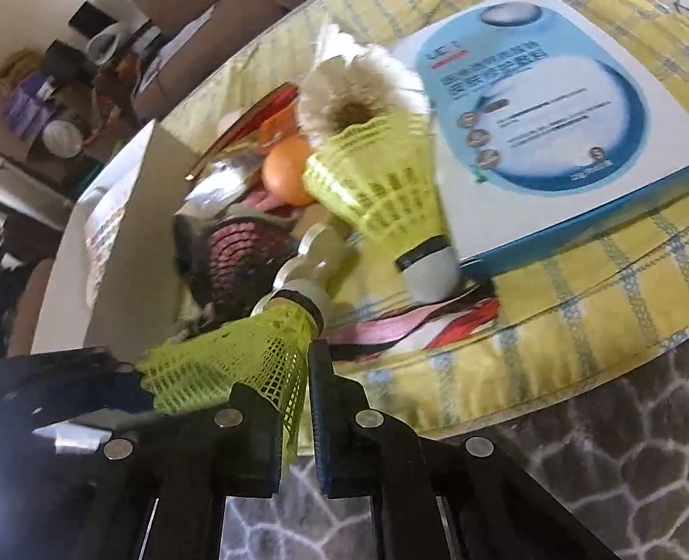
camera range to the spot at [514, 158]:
13 cm
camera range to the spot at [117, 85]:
91 cm
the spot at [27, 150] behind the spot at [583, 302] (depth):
110 cm
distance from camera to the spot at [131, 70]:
97 cm
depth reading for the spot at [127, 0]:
107 cm
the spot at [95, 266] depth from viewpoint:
34 cm
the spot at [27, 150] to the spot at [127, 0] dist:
94 cm
